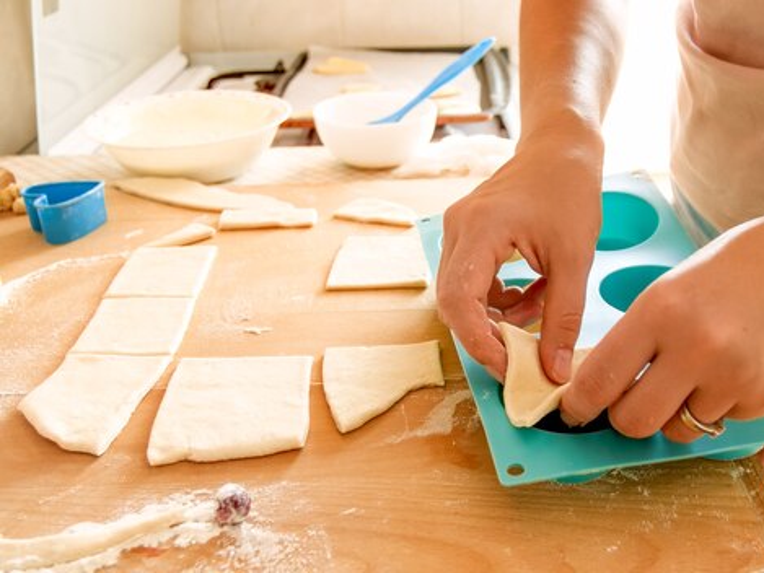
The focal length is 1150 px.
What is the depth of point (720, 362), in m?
0.64
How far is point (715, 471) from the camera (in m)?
0.72
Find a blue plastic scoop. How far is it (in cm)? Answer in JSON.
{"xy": [440, 80], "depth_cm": 112.5}
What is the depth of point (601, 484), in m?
0.71
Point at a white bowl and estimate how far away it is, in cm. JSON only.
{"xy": [191, 132], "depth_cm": 116.4}
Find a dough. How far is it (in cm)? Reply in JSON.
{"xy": [194, 194], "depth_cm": 104.2}
